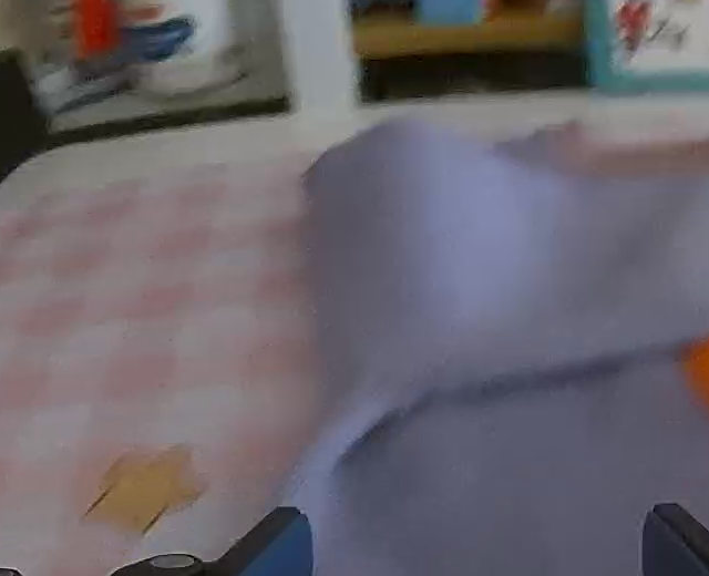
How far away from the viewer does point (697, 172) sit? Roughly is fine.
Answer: Somewhere near 34 centimetres.
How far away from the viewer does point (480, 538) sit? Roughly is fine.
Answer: Somewhere near 19 centimetres.
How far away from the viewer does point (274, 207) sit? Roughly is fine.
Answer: Somewhere near 39 centimetres.
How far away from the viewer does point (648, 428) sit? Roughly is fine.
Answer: Somewhere near 21 centimetres.
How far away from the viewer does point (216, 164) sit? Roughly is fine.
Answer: Somewhere near 46 centimetres.
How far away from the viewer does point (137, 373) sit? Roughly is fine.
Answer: Somewhere near 29 centimetres.
